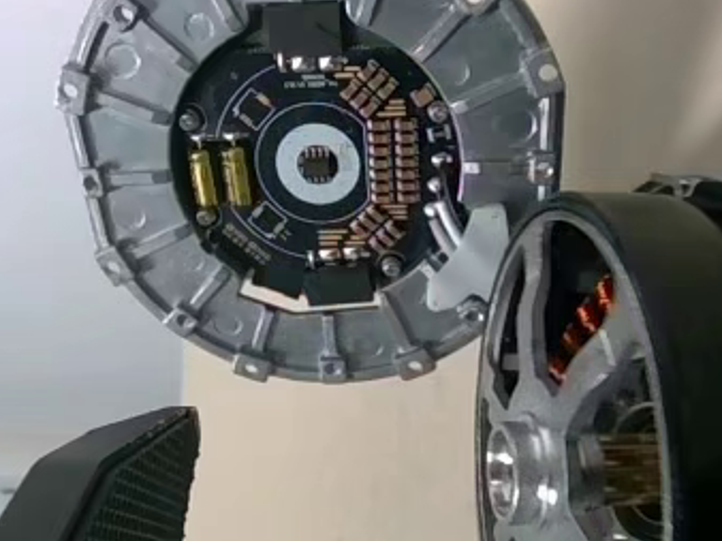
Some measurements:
distant one of point (x=616, y=531), point (x=520, y=11) - point (x=520, y=11)
farthest of point (x=614, y=212) and point (x=69, y=505) - point (x=614, y=212)
farther target (point (x=283, y=321), point (x=513, y=99)) - point (x=283, y=321)
measured depth of point (x=159, y=37) - 5.6 inches
